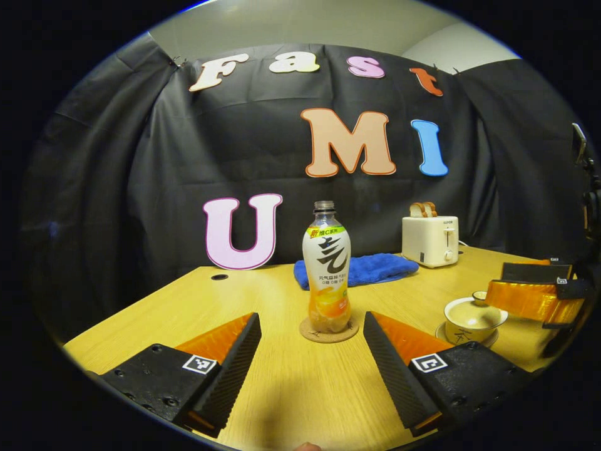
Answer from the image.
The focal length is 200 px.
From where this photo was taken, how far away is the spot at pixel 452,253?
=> 0.435 m.
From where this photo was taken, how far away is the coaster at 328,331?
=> 0.238 m.
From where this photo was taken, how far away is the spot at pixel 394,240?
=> 0.708 m.
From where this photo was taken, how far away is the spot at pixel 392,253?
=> 0.713 m.
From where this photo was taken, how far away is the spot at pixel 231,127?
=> 0.638 m.
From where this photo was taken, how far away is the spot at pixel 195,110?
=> 0.611 m.
